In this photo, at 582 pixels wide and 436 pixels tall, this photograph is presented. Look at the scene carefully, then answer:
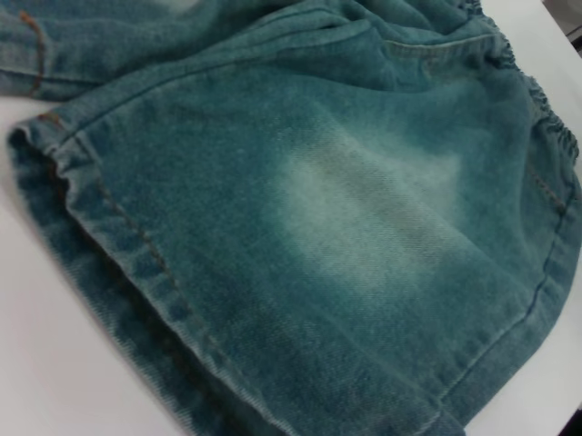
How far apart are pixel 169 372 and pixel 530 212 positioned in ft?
1.00

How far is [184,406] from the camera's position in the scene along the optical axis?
6.79 inches

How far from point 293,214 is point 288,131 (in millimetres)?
43

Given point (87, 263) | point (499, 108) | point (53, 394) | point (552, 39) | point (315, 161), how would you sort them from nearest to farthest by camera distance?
1. point (53, 394)
2. point (87, 263)
3. point (315, 161)
4. point (499, 108)
5. point (552, 39)

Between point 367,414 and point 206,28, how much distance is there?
179 millimetres

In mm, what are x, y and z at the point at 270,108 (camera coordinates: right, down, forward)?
(-7, -51, 249)

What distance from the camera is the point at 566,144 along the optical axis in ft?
1.59

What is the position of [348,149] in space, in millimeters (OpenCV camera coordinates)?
(31, -35, 267)

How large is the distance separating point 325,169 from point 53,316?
0.14 m

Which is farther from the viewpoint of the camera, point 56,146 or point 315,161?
point 315,161

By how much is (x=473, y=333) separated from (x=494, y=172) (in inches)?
5.16

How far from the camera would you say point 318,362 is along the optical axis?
20.7cm

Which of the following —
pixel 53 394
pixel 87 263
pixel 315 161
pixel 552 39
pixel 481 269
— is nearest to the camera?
pixel 53 394

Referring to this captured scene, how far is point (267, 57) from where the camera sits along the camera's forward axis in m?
0.26

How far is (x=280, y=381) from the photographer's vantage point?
0.19 meters

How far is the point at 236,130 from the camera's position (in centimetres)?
23.3

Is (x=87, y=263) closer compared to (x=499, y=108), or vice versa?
(x=87, y=263)

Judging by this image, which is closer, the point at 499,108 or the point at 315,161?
the point at 315,161

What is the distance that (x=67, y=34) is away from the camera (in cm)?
19.9

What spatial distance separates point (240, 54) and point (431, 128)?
145 mm

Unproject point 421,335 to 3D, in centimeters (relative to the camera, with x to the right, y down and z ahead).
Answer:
(6.0, 5.1, 24.7)

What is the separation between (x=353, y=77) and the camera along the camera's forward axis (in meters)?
0.30

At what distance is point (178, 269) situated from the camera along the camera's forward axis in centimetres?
19.0
